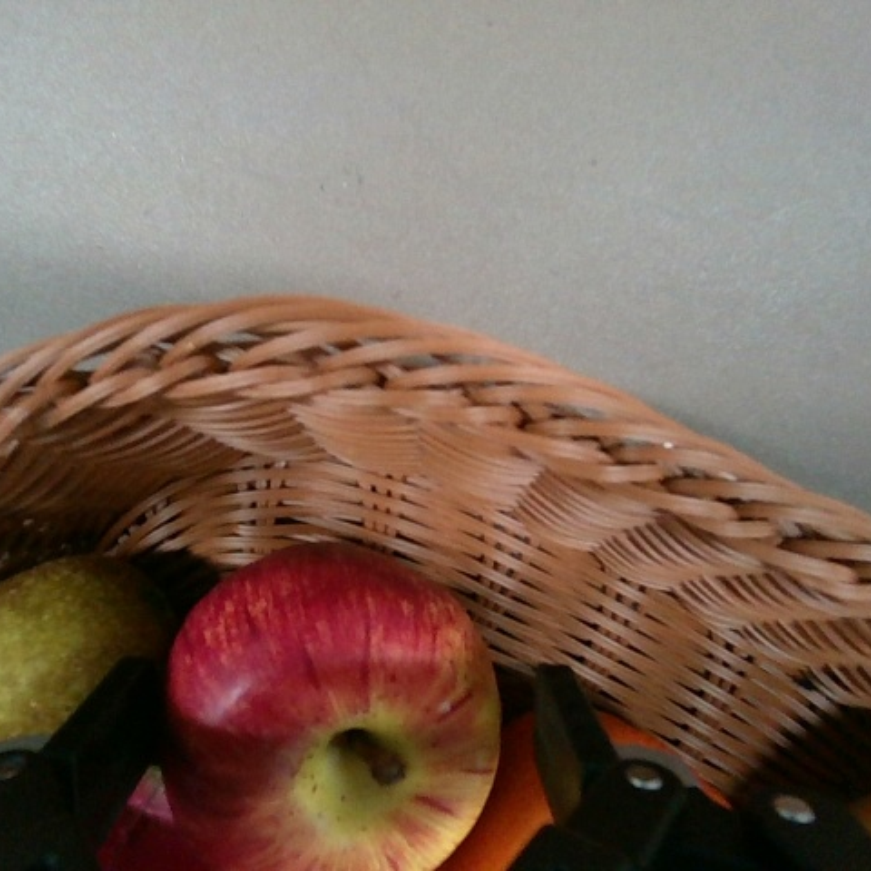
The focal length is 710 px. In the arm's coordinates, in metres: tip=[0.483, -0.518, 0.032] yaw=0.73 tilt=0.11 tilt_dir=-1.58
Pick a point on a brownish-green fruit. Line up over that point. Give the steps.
Brownish-green fruit: pixel (2, 665)
Going straight down, the gripper lands at: (346, 709)
Offset right in the picture ≈ -0.063 m
Offset up in the picture ≈ 0.024 m
Picture right, in the arm's axes = (cos(yaw), sin(yaw)) = (cos(0.73), sin(0.73)) = (0.745, 0.667)
Picture up, in the arm's axes = (-sin(yaw), cos(yaw)) = (-0.667, 0.745)
Move = offset right * picture right + offset up * picture up = -0.063 * (0.745, 0.667) + 0.024 * (-0.667, 0.745) = (-0.063, -0.024) m
Goal = tip + move = (0.483, -0.518) + (-0.063, -0.024) = (0.420, -0.542) m
Length of the move = sqrt((-0.063)^2 + (-0.024)^2) = 0.067 m
Lined up before moving (within 0.02 m)? 0.067 >= 0.02, so no
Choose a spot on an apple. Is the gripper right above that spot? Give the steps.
Apple: pixel (331, 706)
Going straight down, the gripper lands at: (346, 709)
Offset right in the picture ≈ 0.003 m
Offset up in the picture ≈ 0.021 m
Picture right, in the arm's axes = (cos(yaw), sin(yaw)) = (cos(0.73), sin(0.73)) = (0.745, 0.667)
Picture up, in the arm's axes = (-sin(yaw), cos(yaw)) = (-0.667, 0.745)
Move = offset right * picture right + offset up * picture up = 0.003 * (0.745, 0.667) + 0.021 * (-0.667, 0.745) = (-0.012, 0.018) m
Goal = tip + move = (0.483, -0.518) + (-0.012, 0.018) = (0.471, -0.500) m
Length of the move = sqrt((-0.012)^2 + 0.018^2) = 0.022 m
Lined up (within 0.02 m)? 0.022 >= 0.02, so no
